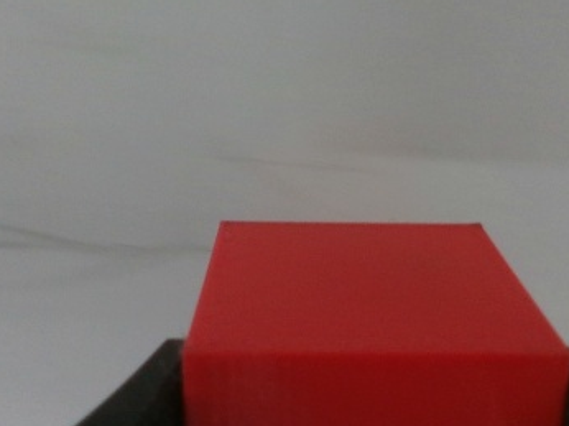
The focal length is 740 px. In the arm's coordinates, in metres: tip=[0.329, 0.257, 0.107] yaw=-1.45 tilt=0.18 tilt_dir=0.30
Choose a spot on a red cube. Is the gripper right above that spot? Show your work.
Red cube: pixel (379, 356)
Going straight down, the gripper lands at: (364, 397)
Gap right in the picture ≈ 0.001 m
Gap up in the picture ≈ 0.011 m
Picture right, in the arm's axes = (cos(yaw), sin(yaw)) = (cos(-1.45), sin(-1.45)) = (0.121, -0.993)
Picture up, in the arm's axes = (-sin(yaw), cos(yaw)) = (0.993, 0.121)
Move = gap right × picture right + gap up × picture up = 0.001 × (0.121, -0.993) + 0.011 × (0.993, 0.121) = (0.011, 0.000) m
Target = tip + move = (0.329, 0.257) + (0.011, 0.000) = (0.340, 0.257) m
Distance to move = √(0.011² + 0.000²) = 0.011 m
Lined up (within 0.02 m)? 0.011 < 0.02, so yes
